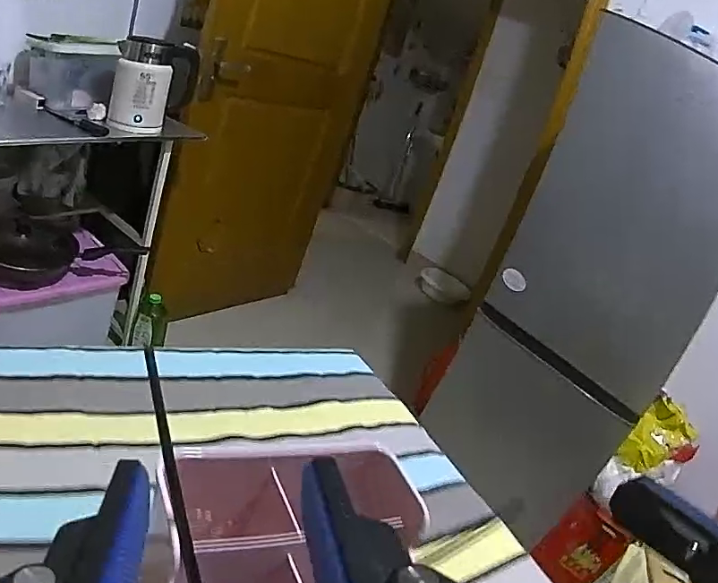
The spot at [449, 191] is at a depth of 3.17 m.
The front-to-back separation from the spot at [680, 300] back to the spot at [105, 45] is 0.18 m.
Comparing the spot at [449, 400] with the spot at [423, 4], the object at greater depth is the spot at [423, 4].
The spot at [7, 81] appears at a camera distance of 1.21 m.
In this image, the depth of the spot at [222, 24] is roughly 1.39 m.
